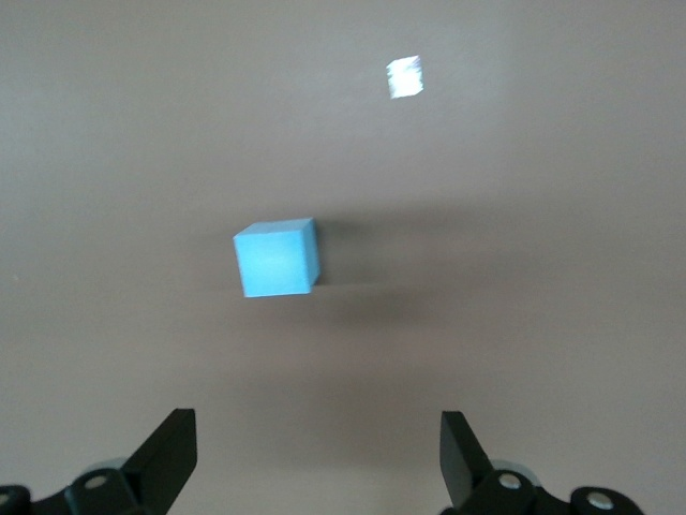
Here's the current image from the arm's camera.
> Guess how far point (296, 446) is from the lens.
51.9 cm.
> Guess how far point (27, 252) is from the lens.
46.5 cm.
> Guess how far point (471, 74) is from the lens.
37.2 cm.
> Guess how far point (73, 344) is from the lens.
50.0 cm.
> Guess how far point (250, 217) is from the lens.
43.2 cm.
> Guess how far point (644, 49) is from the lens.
35.5 cm.
